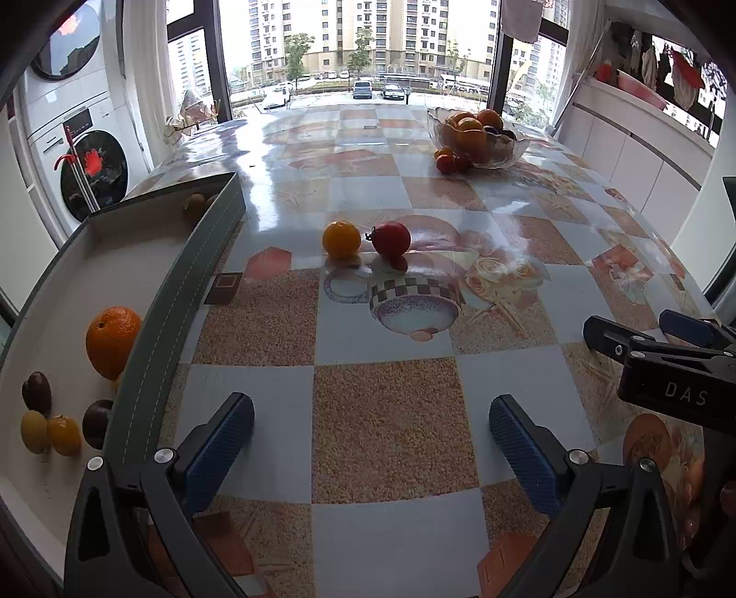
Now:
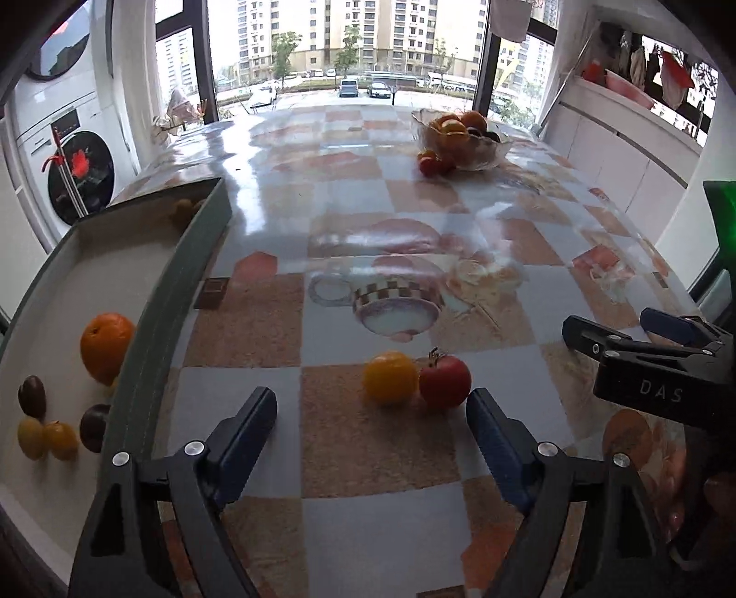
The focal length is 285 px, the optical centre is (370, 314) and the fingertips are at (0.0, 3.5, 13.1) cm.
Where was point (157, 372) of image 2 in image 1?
[164, 368]
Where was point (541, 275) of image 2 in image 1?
[561, 274]
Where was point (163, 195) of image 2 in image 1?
[175, 191]
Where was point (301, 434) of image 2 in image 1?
[313, 435]
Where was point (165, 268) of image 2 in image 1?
[174, 263]
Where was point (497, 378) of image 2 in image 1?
[520, 379]
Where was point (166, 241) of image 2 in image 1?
[177, 236]
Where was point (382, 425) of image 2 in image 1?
[399, 427]
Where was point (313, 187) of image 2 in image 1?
[328, 183]
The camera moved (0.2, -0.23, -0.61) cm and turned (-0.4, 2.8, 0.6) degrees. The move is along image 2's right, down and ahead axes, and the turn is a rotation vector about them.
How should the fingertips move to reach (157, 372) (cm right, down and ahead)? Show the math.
In image 1: (164, 368)
Lens distortion: too large to triangulate
Depth ≈ 11.1 cm
Right of the camera ≈ -10.7 cm
Down from the camera ≈ 2.9 cm
Offset = (right, down, depth) - fingertips = (-10.7, 2.9, 11.1) - (0.0, 3.5, 13.1) = (-10.7, -0.6, -2.0) cm
Would closing now pinch that exact spot? no
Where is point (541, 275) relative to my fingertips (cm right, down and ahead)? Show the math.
In image 1: (561, 274)
Lens distortion: too large to triangulate
Depth ≈ 18.1 cm
Right of the camera ≈ 12.6 cm
Down from the camera ≈ -2.9 cm
Offset = (right, down, depth) - fingertips = (12.6, -2.9, 18.1) - (0.0, 3.5, 13.1) = (12.6, -6.4, 5.0) cm
Would closing now pinch that exact spot? no
